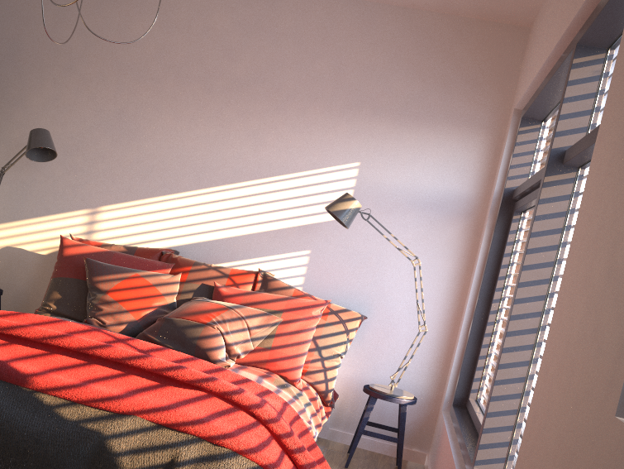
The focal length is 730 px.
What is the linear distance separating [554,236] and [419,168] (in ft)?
6.18

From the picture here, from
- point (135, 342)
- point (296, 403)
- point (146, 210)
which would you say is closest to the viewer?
point (135, 342)

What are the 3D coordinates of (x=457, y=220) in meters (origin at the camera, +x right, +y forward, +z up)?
(0.95, 4.85, 0.09)

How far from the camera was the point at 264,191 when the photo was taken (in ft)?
16.5

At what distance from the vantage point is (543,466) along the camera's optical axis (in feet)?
5.59

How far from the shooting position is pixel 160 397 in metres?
2.89

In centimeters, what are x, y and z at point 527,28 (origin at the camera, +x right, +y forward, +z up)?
(137, 486, 131)

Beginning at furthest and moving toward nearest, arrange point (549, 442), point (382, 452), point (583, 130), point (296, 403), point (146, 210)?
point (146, 210) > point (382, 452) > point (296, 403) > point (583, 130) > point (549, 442)

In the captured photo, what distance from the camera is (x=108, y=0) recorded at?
17.2 ft

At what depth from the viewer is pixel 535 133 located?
4573 millimetres

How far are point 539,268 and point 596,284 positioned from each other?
149cm

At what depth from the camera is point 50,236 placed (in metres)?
5.21

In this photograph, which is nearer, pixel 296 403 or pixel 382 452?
pixel 296 403

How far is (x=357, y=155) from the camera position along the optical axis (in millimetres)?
4959

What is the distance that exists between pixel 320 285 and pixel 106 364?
2.08 m

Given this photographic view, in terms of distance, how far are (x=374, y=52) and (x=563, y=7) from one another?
1.70m

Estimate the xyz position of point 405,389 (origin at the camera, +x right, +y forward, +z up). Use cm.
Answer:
(62, 484, -103)

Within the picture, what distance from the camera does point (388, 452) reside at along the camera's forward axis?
482cm

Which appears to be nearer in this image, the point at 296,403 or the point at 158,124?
the point at 296,403

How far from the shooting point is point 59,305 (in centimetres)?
435

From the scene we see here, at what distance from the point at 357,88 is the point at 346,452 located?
7.87ft

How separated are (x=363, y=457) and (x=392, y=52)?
2.65 meters
